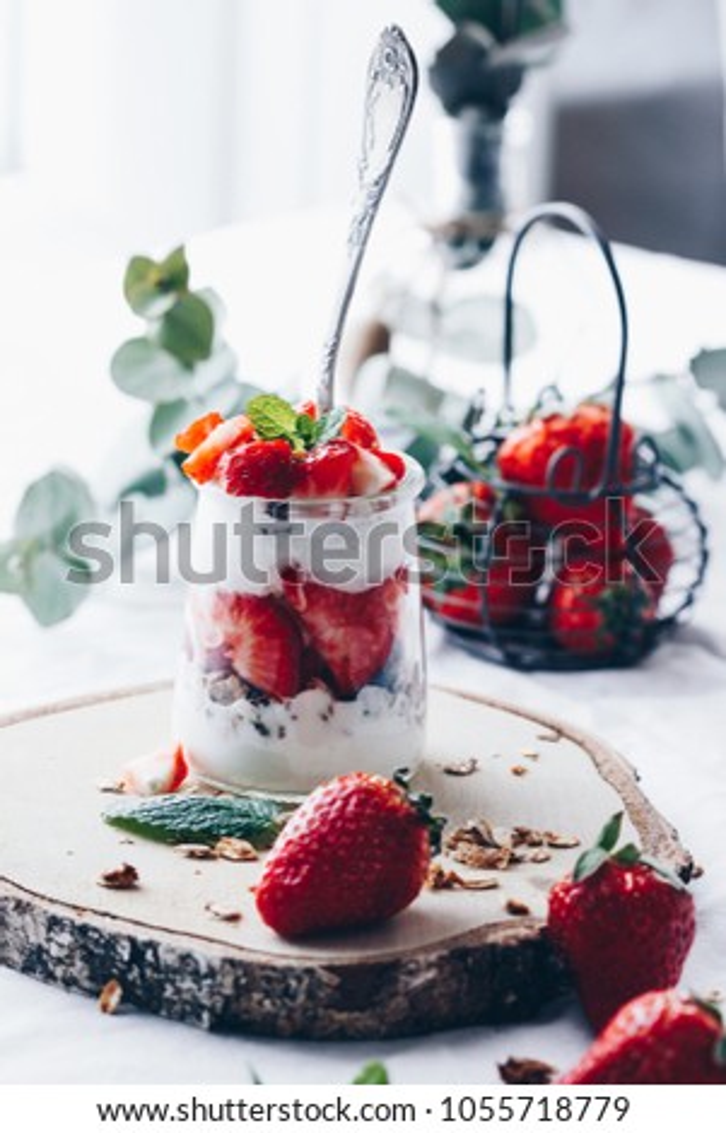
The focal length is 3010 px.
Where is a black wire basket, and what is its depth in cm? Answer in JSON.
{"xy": [560, 521], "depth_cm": 102.6}
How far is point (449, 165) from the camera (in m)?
1.285
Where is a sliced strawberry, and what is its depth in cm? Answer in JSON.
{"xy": [348, 625], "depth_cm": 83.7}
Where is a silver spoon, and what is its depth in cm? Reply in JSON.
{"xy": [372, 177], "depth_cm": 87.0}
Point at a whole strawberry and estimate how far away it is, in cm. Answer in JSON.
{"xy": [621, 924], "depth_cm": 76.7}
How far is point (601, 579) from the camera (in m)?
1.029
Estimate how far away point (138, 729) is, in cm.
91.3
